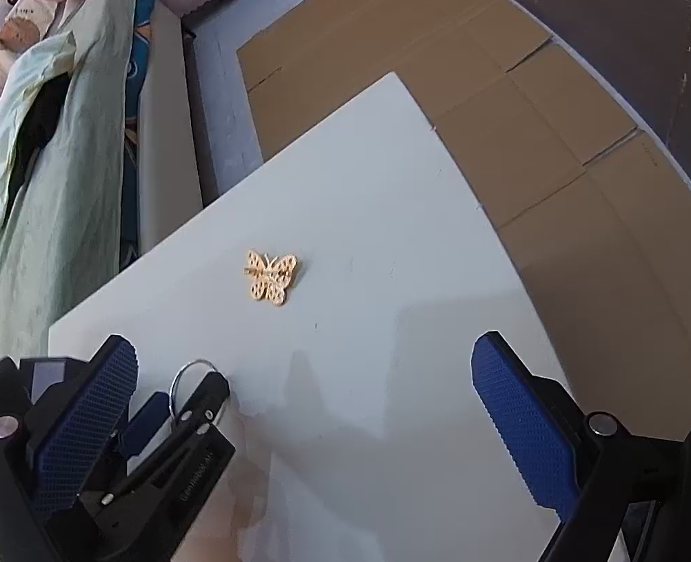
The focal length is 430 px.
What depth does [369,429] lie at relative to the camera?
0.658 feet

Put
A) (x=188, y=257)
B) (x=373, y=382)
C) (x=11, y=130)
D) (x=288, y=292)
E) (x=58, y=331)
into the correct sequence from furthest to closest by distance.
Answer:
(x=11, y=130)
(x=58, y=331)
(x=188, y=257)
(x=288, y=292)
(x=373, y=382)

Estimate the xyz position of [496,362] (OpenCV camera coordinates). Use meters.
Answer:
(0.040, 0.022, 0.105)

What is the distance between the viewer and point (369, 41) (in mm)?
894

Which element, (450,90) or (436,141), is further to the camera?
(450,90)

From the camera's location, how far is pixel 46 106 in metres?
0.625

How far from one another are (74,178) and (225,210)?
1.408ft

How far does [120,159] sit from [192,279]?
52.3cm

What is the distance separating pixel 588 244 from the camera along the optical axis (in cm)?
55.9

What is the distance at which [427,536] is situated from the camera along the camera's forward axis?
0.558ft

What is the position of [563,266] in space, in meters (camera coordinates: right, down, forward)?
(0.324, -0.012, 0.573)

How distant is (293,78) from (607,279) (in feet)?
2.854

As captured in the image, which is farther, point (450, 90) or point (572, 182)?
point (450, 90)

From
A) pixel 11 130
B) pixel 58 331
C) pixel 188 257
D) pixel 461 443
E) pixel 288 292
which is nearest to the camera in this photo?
pixel 461 443

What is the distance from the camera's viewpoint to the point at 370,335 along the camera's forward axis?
0.703ft

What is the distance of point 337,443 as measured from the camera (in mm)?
206

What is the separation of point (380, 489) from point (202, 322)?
0.162m

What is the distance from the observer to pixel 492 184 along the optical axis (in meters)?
0.662

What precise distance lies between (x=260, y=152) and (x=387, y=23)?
449 mm

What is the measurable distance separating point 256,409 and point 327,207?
4.96 inches

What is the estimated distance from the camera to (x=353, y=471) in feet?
0.649

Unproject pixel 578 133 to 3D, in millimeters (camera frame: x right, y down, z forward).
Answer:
(395, -227, 601)

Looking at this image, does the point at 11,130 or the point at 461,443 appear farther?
the point at 11,130
